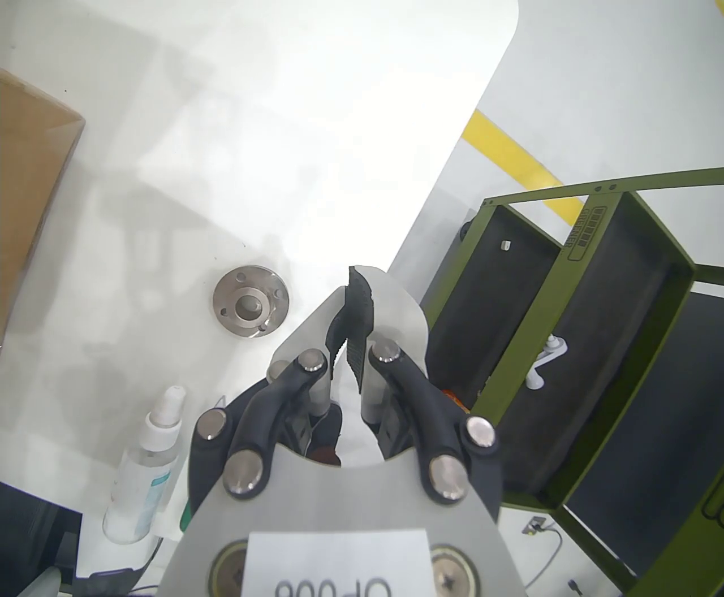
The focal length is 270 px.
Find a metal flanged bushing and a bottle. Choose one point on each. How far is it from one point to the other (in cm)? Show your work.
Metal flanged bushing: at (250, 297), depth: about 20.6 cm
Bottle: at (149, 459), depth: about 19.1 cm
Offset across the image: about 13.7 cm
Depth offset = 20.6 - 19.1 = 1.5 cm
Straight-line distance = sqrt(offset across the image^2 + depth offset^2) = sqrt(13.7^2 + 1.5^2) = 13.8 cm
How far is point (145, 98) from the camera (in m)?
0.17
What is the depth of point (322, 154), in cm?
19.8
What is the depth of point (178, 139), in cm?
18.1
